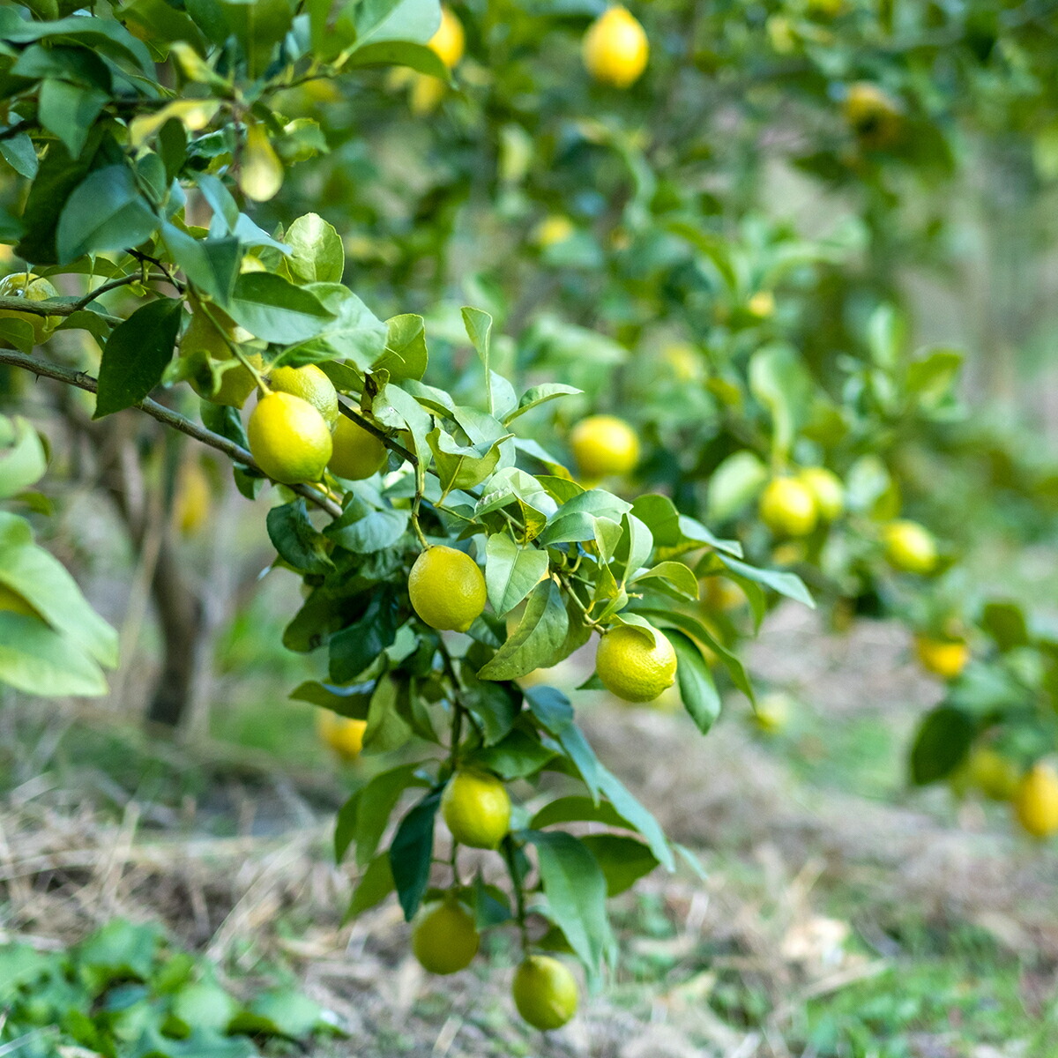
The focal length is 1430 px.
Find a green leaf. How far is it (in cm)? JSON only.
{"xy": [575, 895], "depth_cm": 114.4}
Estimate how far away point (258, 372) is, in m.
0.98
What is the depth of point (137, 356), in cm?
98.6
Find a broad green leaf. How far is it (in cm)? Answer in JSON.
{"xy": [137, 355], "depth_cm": 98.6}
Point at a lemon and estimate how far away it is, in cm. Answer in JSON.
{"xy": [289, 439], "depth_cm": 92.0}
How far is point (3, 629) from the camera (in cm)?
88.5
